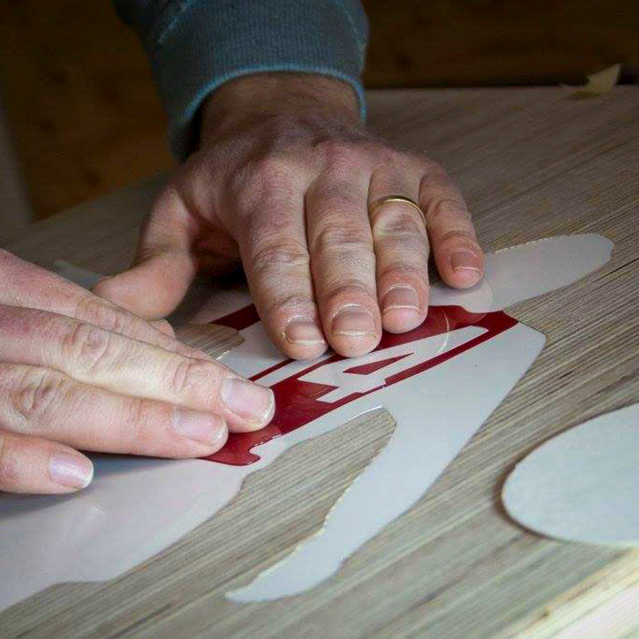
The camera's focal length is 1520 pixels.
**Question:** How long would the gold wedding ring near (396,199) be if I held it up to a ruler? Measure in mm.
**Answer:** 21 millimeters

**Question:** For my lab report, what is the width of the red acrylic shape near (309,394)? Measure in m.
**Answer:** 0.053 meters

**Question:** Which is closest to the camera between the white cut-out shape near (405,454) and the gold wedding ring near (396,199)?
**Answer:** The white cut-out shape

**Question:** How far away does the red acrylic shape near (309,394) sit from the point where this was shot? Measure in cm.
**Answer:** 58.1 centimeters

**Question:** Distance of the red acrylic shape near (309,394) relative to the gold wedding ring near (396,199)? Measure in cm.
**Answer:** 12.0 centimeters

